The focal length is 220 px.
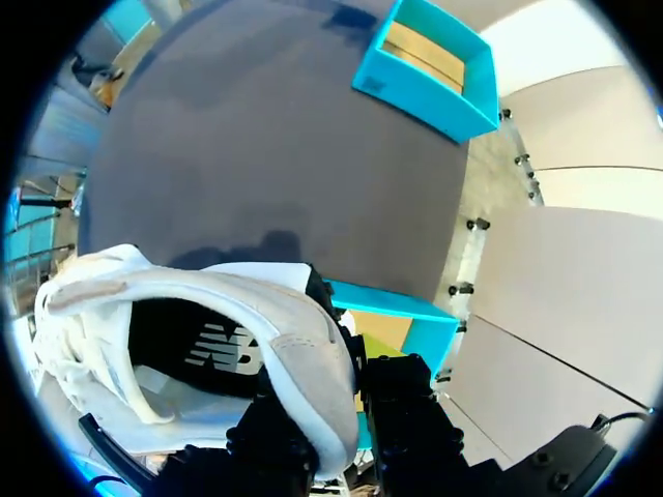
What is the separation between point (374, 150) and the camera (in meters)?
0.406

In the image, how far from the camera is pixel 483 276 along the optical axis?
4.448 feet

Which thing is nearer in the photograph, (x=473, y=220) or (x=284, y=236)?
(x=284, y=236)

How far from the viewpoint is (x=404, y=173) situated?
43.0 cm

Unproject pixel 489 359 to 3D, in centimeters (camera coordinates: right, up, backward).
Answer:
(99.2, -72.6, -114.1)

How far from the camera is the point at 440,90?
0.290 metres

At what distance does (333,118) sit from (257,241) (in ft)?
0.928

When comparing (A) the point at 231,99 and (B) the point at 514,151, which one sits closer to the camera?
(A) the point at 231,99

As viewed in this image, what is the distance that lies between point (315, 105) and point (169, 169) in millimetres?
323

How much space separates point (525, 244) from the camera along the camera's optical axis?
1.032m

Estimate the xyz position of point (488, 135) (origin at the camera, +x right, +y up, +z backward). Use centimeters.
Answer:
(126.5, 106.3, -141.5)

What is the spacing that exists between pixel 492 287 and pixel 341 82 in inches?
57.86

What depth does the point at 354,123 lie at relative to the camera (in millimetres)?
386

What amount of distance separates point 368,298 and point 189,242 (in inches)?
13.77

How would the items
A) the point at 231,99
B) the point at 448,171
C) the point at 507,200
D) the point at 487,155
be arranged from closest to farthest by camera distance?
the point at 231,99 < the point at 448,171 < the point at 487,155 < the point at 507,200

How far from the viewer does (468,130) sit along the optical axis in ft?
1.251

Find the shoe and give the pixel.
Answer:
(208, 331)

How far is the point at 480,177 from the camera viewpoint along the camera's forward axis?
142.9cm
